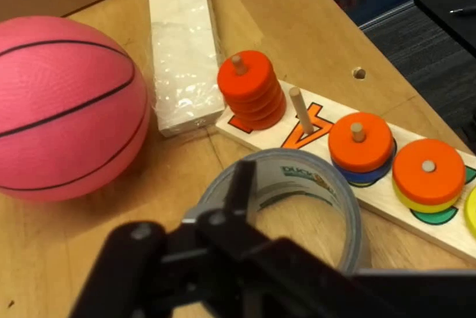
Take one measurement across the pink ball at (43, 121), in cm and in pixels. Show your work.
Actual size ≈ 10.6 cm
Edges: (37, 200), (52, 17)
Size in the image = √((52 - 37)² + (200 - 17)²) = 184 px
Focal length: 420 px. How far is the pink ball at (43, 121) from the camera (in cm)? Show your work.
Depth = focal length · actual size / size in the image = 420 · 10.6 / 184 = 24.2 cm
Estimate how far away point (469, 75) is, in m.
1.37
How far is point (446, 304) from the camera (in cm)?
8.7
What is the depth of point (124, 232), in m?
0.10
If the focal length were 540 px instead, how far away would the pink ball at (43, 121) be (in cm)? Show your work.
Depth = focal length · actual size / size in the image = 540 · 10.6 / 184 = 31.1 cm
